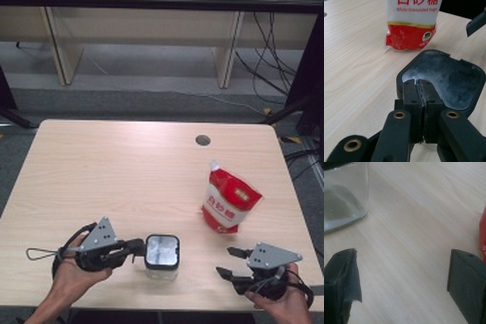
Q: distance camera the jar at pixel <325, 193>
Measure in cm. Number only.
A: 16.3
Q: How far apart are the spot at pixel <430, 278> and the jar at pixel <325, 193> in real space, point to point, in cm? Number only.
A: 11.3
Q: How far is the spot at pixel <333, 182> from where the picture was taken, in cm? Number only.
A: 16.0
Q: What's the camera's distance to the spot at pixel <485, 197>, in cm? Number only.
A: 27.0
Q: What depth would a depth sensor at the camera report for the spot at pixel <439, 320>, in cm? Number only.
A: 15.7
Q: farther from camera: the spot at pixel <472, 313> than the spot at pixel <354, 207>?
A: nope
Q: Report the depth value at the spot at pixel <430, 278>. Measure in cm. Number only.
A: 18.0
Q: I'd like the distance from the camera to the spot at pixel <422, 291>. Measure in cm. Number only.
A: 17.0
